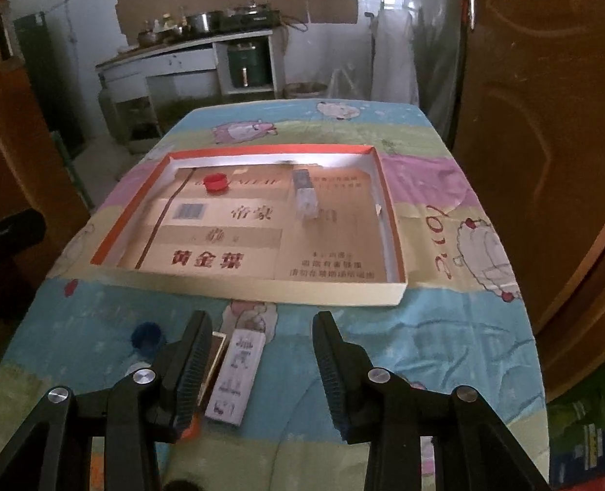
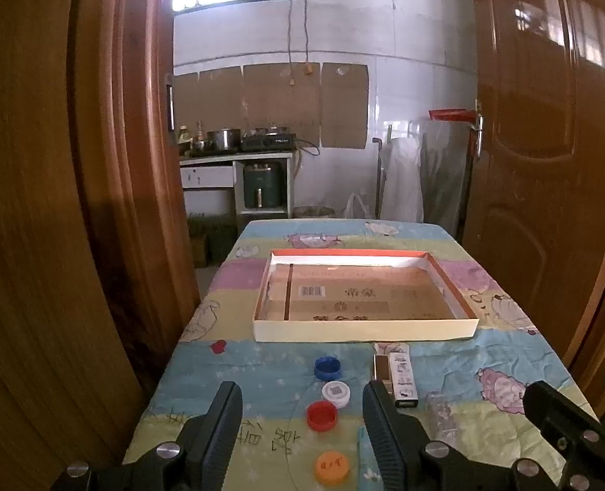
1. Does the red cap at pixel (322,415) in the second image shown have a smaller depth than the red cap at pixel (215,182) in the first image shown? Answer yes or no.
Yes.
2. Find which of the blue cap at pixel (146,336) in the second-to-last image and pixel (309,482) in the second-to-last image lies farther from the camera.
blue cap at pixel (146,336) in the second-to-last image
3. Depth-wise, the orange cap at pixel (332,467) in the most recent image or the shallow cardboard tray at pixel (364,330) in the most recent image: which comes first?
orange cap
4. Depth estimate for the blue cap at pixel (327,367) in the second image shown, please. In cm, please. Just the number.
33.1
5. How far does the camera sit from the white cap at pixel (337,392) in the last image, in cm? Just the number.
29.2
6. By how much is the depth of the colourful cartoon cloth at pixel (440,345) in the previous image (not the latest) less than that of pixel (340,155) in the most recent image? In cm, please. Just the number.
201.8
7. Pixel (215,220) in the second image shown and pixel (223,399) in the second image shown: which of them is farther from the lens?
pixel (215,220) in the second image shown
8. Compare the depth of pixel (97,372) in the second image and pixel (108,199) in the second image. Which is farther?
pixel (108,199) in the second image
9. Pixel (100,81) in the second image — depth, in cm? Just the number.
24.7
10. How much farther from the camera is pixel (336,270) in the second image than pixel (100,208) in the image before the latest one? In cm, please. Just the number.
20.3
